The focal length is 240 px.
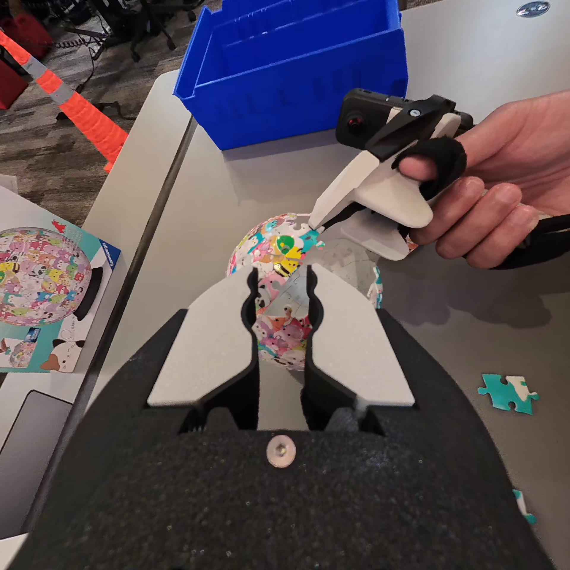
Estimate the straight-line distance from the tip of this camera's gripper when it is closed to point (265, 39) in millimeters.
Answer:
486

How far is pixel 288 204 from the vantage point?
12.99 inches

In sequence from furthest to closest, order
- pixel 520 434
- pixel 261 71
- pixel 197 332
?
1. pixel 261 71
2. pixel 520 434
3. pixel 197 332

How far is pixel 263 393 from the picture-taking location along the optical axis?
0.252 metres

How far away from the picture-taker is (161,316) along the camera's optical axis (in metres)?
0.324

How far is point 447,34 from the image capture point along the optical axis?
35.5cm

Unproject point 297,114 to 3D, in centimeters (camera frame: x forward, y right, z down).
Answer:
(33.5, 1.7, -23.8)

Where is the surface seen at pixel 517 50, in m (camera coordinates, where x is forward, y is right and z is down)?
(0.312, 0.303, -0.306)

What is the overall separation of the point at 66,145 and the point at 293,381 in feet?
9.466

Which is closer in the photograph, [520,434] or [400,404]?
[400,404]

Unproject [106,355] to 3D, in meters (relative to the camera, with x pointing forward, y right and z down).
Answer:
(0.326, -0.244, 0.097)

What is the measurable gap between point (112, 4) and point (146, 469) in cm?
375.7

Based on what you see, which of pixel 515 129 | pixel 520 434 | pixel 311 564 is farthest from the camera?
pixel 520 434

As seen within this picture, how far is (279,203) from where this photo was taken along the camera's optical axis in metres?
0.334

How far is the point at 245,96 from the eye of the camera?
1.025 ft

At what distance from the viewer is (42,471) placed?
29.2cm

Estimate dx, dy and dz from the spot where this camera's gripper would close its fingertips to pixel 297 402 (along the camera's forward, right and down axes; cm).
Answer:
(9.7, 1.4, 12.7)

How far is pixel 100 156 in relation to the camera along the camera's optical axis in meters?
1.808

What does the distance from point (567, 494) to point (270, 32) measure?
2.138 ft

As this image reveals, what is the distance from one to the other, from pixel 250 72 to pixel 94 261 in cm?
33.2

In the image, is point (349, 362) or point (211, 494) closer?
point (211, 494)

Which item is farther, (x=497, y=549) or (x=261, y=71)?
(x=261, y=71)

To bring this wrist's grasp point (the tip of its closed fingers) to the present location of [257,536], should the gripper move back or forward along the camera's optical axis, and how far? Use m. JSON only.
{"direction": "back", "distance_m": 0.104}

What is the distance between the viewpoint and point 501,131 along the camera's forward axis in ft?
0.454

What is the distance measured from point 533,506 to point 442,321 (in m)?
0.141

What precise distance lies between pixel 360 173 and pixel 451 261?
0.549 ft

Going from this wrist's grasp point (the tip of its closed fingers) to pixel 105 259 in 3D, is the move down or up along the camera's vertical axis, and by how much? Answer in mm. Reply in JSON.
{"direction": "up", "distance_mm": 30}
